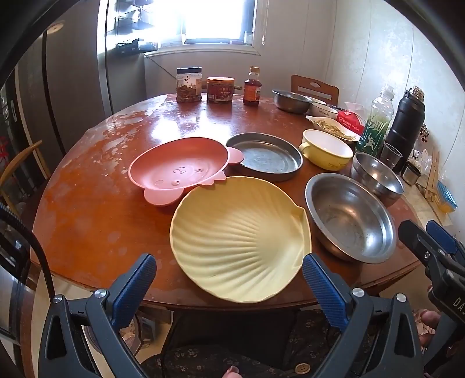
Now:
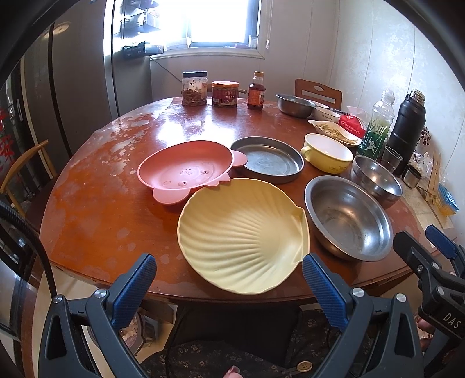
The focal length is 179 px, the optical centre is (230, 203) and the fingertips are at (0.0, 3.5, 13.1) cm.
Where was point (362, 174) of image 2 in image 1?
[363, 171]
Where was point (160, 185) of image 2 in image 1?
[152, 185]
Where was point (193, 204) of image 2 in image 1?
[187, 205]
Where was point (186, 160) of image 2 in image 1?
[180, 157]
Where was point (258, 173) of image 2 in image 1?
[255, 170]
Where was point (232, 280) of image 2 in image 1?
[229, 286]
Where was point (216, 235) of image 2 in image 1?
[211, 238]
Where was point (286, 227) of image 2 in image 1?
[286, 227]
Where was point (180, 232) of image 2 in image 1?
[172, 235]
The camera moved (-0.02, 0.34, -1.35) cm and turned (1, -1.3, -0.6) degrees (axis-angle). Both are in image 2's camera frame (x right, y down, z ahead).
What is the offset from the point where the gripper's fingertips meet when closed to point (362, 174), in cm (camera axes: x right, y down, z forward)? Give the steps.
Match in image 1: (363, 171)
Lens distortion: too large to triangulate
Estimated depth ≈ 22.6 cm
Right of the camera ≈ 21.1 cm
Down from the camera ≈ -4.6 cm
Offset = (right, down, depth) - fingertips = (21.1, -4.6, 22.6) - (0.0, 3.5, 13.1) = (21.1, -8.1, 9.5) cm
Is that point where the fingertips would close? no
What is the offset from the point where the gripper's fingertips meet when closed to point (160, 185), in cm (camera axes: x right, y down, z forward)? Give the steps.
Match in image 1: (152, 185)
Lens distortion: small
With the camera's turn undone = (152, 185) rotated by (-1, 1.3, 0.6) degrees = (157, 188)
Parallax in x = 157 - 160 = -3 px, too small to triangulate
Estimated depth ≈ 25.2 cm
Right of the camera ≈ -10.5 cm
Down from the camera ≈ -2.6 cm
Offset = (right, down, depth) - fingertips = (-10.5, -2.6, 25.2) - (0.0, 3.5, 13.1) = (-10.5, -6.1, 12.1) cm
Is that point where the fingertips would close? no
